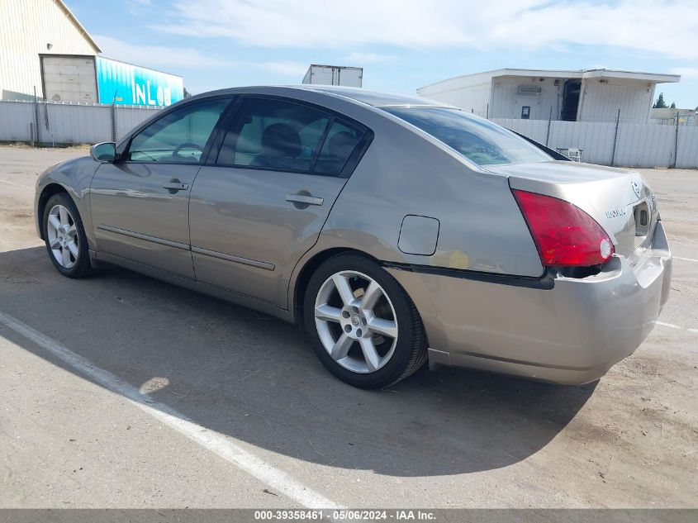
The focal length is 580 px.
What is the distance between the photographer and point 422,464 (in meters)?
2.63

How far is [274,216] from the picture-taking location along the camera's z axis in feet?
11.4

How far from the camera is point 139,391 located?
3.19 metres

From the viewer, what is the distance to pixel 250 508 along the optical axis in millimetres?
2287

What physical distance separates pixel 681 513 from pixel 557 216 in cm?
131

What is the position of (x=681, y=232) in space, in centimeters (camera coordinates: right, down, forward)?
(511, -44, 891)

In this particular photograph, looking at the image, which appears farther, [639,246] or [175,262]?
[175,262]

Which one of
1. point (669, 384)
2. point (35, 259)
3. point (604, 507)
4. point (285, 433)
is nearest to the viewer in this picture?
point (604, 507)

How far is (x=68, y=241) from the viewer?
5.13 meters

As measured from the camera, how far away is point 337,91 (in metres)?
3.77

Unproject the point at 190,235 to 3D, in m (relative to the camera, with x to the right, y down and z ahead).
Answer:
(-1.09, -0.18, 3.98)

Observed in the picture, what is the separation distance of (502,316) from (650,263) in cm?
99

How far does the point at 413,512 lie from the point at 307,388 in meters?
1.16

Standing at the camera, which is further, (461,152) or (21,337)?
(21,337)

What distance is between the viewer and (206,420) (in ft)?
9.61

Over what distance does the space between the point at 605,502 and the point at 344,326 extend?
5.07 feet

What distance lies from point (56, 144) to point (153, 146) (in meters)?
24.2

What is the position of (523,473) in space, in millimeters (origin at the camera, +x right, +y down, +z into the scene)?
(781, 948, 2598)

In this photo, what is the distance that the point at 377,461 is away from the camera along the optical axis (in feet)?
8.66

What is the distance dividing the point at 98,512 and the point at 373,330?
157cm

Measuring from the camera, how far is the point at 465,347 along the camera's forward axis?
289cm

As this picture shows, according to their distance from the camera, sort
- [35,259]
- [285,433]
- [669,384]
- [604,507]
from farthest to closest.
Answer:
[35,259] → [669,384] → [285,433] → [604,507]

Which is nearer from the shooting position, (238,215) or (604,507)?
(604,507)
